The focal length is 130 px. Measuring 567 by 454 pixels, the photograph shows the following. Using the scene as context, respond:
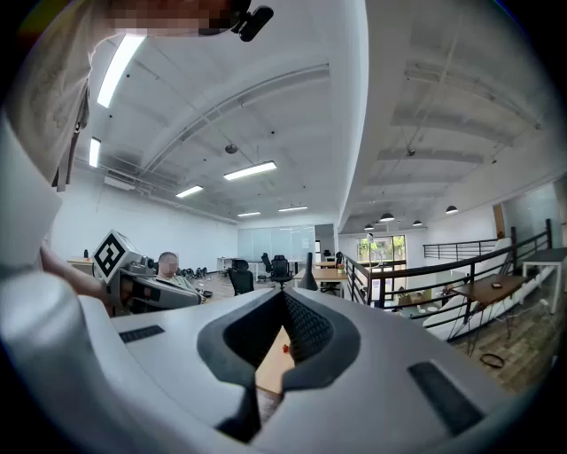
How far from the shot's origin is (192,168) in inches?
135.62

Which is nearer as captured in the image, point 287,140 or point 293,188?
point 287,140

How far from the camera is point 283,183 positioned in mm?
4795

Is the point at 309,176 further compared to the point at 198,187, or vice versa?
the point at 309,176

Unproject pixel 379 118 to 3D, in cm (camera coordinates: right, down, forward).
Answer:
(65.3, -73.2, 66.3)

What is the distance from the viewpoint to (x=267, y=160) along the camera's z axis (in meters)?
3.431

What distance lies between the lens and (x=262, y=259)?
5147 mm

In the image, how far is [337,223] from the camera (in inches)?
225.52

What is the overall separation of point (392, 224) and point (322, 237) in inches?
150.31

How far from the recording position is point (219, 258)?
228.42 inches

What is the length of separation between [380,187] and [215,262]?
7533 millimetres

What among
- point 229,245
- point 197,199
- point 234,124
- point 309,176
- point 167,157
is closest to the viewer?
point 234,124

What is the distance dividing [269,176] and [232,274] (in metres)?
3.390

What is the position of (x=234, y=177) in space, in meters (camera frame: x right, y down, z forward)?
(-1.118, -1.005, 2.719)

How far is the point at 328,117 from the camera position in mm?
2082

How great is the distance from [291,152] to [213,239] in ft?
16.543

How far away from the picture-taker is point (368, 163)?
1211 millimetres
